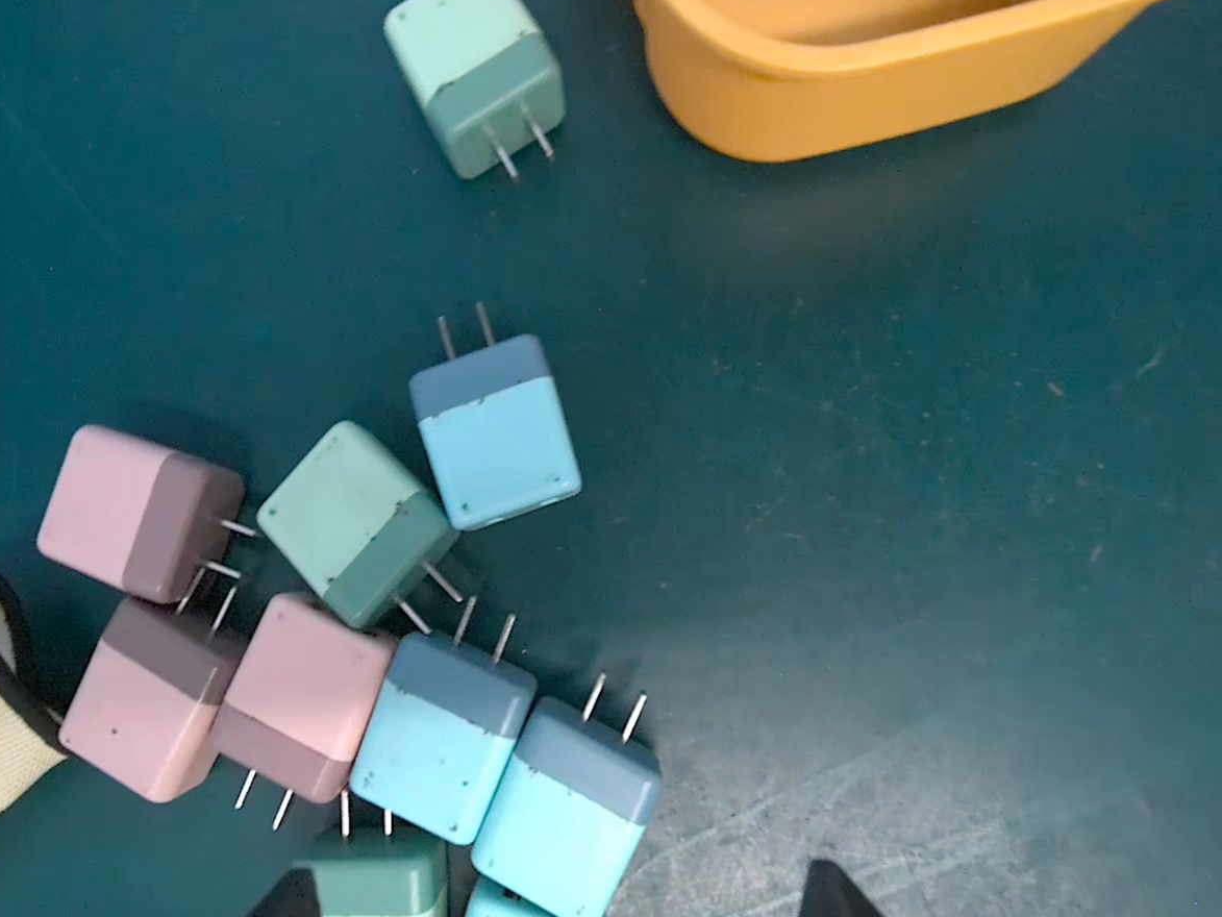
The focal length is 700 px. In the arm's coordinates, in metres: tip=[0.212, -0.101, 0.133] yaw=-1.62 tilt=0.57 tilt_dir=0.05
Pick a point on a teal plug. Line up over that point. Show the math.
Teal plug: at (464, 36)
Where the gripper would land: (587, 675)
Gap right in the image ≈ -0.035 m
Gap up in the image ≈ 0.181 m
Image right, in the arm's axes = (cos(yaw), sin(yaw)) = (cos(-1.62), sin(-1.62)) = (-0.049, -0.999)
Image up, in the arm's axes = (-sin(yaw), cos(yaw)) = (0.999, -0.049)
Move = gap right × image right + gap up × image up = -0.035 × (-0.049, -0.999) + 0.181 × (0.999, -0.049) = (0.183, 0.026) m
Goal = tip + move = (0.212, -0.101) + (0.183, 0.026) = (0.395, -0.075) m
Distance to move = √(0.183² + 0.026²) = 0.185 m
Lined up before moving (within 0.02 m)? 0.185 ≥ 0.02, so no
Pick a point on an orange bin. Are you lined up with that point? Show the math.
Orange bin: at (812, 53)
Where the gripper would land: (587, 675)
Gap right in the image ≈ 0.054 m
Gap up in the image ≈ 0.143 m
Image right, in the arm's axes = (cos(yaw), sin(yaw)) = (cos(-1.62), sin(-1.62)) = (-0.049, -0.999)
Image up, in the arm's axes = (-sin(yaw), cos(yaw)) = (0.999, -0.049)
Move = gap right × image right + gap up × image up = 0.054 × (-0.049, -0.999) + 0.143 × (0.999, -0.049) = (0.140, -0.061) m
Goal = tip + move = (0.212, -0.101) + (0.140, -0.061) = (0.352, -0.162) m
Distance to move = √(0.140² + (-0.061)²) = 0.153 m
Lined up (within 0.02 m)? 0.153 ≥ 0.02, so no
